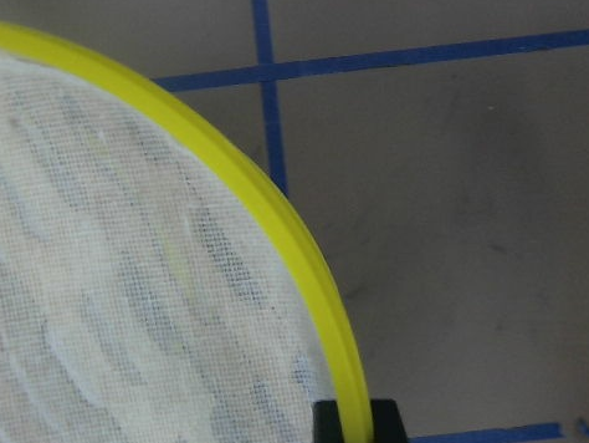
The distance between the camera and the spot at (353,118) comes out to 0.356 metres.
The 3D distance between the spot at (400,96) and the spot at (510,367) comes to 0.181 metres.
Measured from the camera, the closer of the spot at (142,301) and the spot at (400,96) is the spot at (142,301).
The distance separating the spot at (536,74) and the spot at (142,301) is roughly 0.287 metres.
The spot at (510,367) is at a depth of 0.349 metres.
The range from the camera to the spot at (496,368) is 0.350 metres.
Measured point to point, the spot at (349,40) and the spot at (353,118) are 0.049 metres apart.
